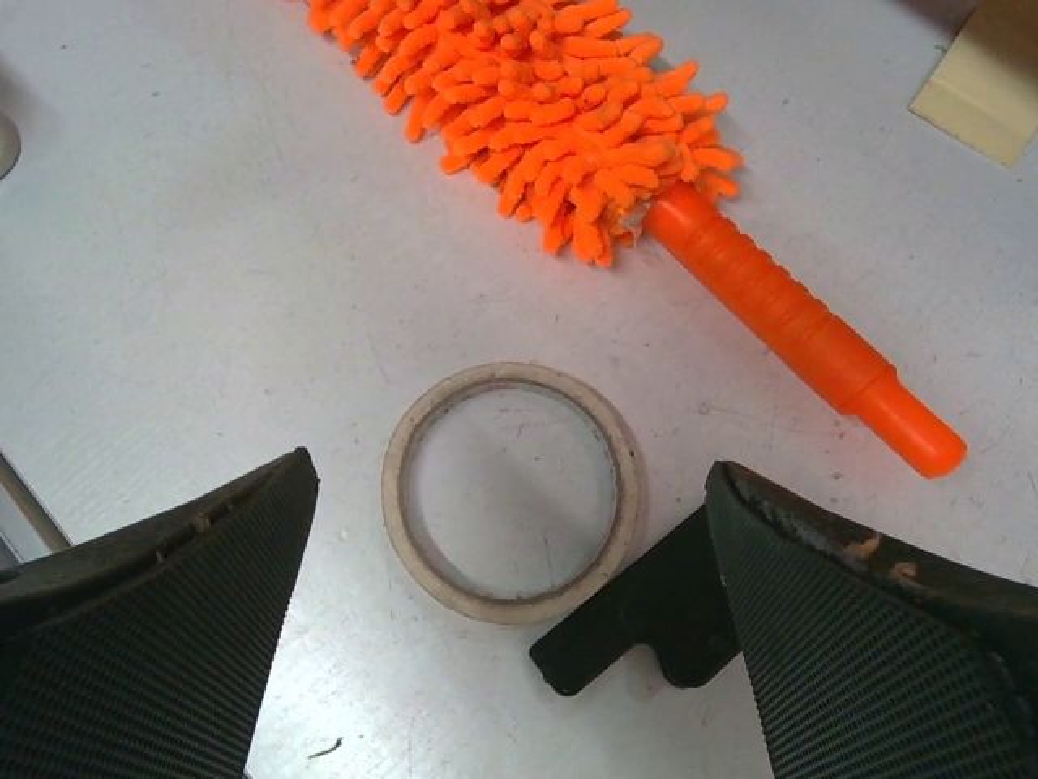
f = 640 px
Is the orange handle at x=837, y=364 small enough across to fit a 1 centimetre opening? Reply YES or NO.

NO

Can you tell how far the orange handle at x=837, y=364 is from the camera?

It's 22.1 centimetres away.

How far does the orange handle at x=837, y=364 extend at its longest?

Around 13.8 centimetres long.

